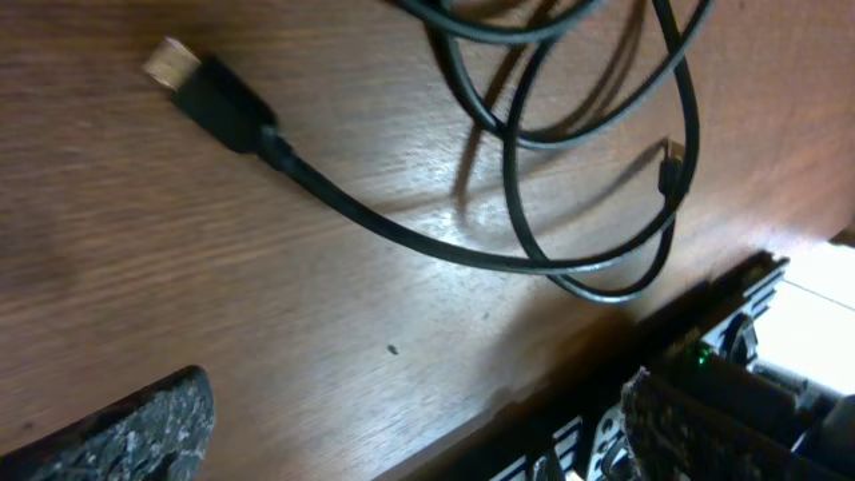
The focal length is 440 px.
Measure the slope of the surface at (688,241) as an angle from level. 0 deg
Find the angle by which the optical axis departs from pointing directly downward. 42 deg
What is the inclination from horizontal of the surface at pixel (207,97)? 34 deg
